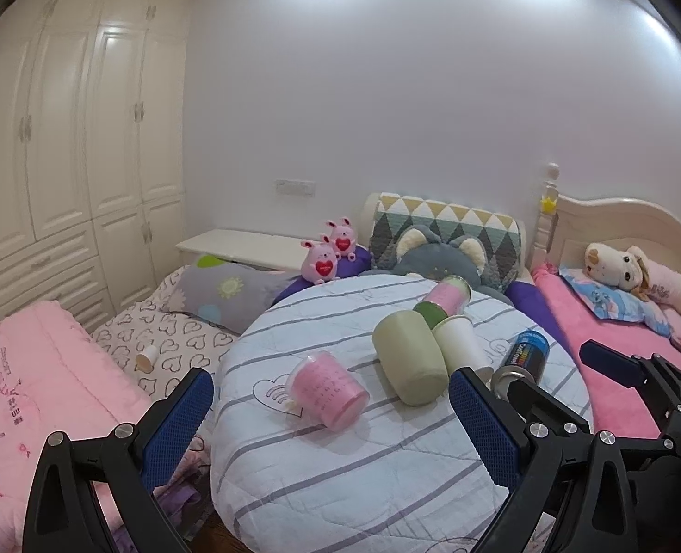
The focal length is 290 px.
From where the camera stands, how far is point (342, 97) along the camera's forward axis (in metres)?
1.18

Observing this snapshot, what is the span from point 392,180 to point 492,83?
692 mm

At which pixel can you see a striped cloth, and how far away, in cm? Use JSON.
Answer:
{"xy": [382, 483], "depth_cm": 20.6}

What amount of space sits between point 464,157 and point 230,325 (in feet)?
4.04

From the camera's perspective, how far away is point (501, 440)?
63 millimetres

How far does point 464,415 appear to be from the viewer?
8.9 centimetres

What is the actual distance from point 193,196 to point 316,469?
77.01 inches

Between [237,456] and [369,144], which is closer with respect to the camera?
[237,456]

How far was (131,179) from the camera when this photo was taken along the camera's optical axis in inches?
51.82

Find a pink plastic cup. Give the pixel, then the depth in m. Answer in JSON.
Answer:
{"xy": [329, 390], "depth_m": 0.254}

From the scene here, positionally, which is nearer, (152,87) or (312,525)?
(312,525)

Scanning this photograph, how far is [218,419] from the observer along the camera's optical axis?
0.908ft

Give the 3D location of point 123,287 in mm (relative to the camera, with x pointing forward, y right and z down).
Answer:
(1415, -1359, 55)

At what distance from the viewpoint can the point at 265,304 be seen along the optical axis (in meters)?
1.06

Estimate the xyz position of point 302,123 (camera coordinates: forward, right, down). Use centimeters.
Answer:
(130.5, -18.8, -78.8)

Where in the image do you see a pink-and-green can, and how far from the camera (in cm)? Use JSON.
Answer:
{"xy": [444, 298], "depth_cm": 41.8}

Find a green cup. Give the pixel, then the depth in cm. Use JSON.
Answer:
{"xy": [410, 363], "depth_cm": 29.2}

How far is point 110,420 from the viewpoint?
384 mm

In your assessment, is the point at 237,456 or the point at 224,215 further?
the point at 224,215

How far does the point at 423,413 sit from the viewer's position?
0.29 m

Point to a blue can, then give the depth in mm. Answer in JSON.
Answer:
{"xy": [523, 358], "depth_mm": 285}

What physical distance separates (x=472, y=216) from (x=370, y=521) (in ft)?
3.88

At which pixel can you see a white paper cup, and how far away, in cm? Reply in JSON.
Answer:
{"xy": [461, 347], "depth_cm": 32.2}
